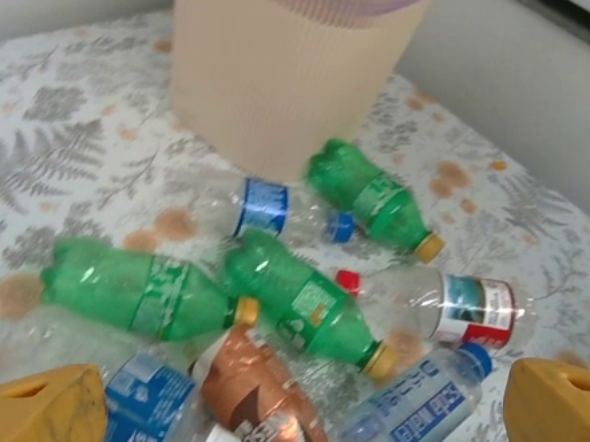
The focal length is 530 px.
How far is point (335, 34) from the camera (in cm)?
43.3
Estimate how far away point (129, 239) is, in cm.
47.2
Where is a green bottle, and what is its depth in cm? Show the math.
Location: (343, 174)
Endpoints: (318, 153), (437, 253)
Span in pixels = sqrt((437 - 318)**2 + (253 - 153)**2) = 155 px
Physical span ~ 16.0 cm
Distance = focal length * physical span / span in pixels = 530 * 16.0 / 155 = 54.7 cm
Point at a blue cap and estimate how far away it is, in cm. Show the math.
Location: (479, 358)
Endpoints: (466, 343), (490, 372)
Span in pixels = sqrt((490 - 466)**2 + (372 - 343)**2) = 38 px
Physical span ~ 3.0 cm
Distance = focal length * physical span / span in pixels = 530 * 3.0 / 38 = 41.8 cm
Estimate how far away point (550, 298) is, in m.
0.573
